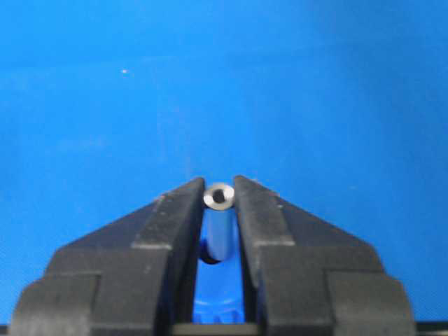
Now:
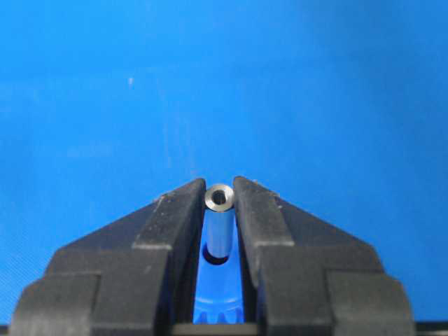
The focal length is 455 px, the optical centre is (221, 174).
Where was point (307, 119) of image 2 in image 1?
[307, 114]
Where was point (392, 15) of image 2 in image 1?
[395, 8]
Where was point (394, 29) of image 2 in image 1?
[397, 22]
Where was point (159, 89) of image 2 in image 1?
[154, 82]
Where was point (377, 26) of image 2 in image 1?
[380, 19]
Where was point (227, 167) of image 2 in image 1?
[224, 164]
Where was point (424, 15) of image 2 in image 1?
[428, 7]
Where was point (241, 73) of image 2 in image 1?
[239, 66]
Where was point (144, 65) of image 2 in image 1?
[139, 58]
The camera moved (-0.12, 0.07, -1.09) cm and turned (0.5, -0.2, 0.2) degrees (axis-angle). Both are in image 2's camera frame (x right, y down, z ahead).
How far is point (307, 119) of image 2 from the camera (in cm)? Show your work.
Match in image 1: (307, 114)
Lens distortion: small
Without the rotation = (307, 114) rotated by (-0.5, 0.2, -0.2) degrees = (308, 118)
Parallax in x = 308 - 307 = 1 px, too small to triangulate
Estimated depth: about 31.3 cm
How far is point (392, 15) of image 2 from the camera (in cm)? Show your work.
Match in image 1: (395, 8)
Lens distortion: small
Without the rotation = (395, 8) rotated by (-0.5, 0.2, -0.2) degrees = (396, 12)
Parallax in x = 396 - 392 = 4 px, too small to triangulate
Estimated depth: about 37.5 cm
